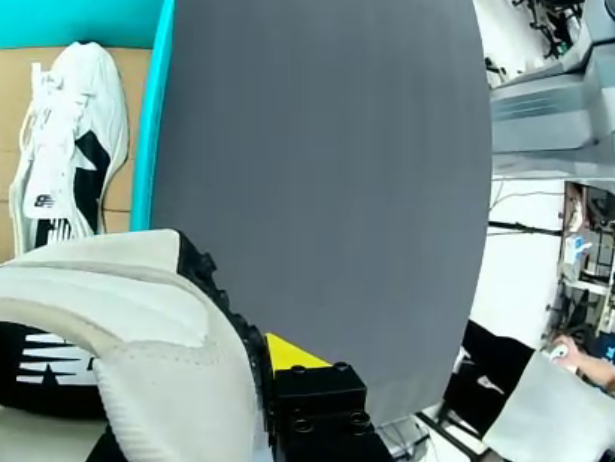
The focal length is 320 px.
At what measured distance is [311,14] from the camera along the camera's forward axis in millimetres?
396

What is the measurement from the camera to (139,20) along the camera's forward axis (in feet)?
0.783

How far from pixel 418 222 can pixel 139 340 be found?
20.23 inches

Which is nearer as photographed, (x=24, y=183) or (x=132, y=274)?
(x=132, y=274)

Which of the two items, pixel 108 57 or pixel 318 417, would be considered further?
pixel 108 57

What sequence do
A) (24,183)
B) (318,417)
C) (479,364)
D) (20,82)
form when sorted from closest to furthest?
(318,417) < (24,183) < (20,82) < (479,364)

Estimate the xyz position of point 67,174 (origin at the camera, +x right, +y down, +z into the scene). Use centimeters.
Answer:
(-20.7, -4.9, 21.4)

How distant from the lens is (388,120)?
472 mm

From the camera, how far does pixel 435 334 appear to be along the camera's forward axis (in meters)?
0.591

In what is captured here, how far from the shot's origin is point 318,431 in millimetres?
70

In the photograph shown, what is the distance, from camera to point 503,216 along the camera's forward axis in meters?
1.592

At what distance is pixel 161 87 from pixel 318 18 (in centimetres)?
27.8

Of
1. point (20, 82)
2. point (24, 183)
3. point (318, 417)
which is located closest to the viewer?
point (318, 417)

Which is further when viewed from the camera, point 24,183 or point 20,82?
point 20,82

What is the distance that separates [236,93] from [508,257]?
2282 mm

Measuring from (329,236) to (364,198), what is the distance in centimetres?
8.2

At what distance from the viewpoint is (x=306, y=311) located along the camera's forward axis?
44.8 cm

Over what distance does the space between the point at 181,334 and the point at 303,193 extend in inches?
14.01

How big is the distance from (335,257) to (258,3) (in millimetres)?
383

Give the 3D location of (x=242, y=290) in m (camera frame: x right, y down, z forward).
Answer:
(-0.083, 0.079, 0.402)

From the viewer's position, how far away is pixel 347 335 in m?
0.487

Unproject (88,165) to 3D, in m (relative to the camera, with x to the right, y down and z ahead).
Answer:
(-0.204, -0.062, 0.241)

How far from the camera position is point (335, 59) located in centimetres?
42.0
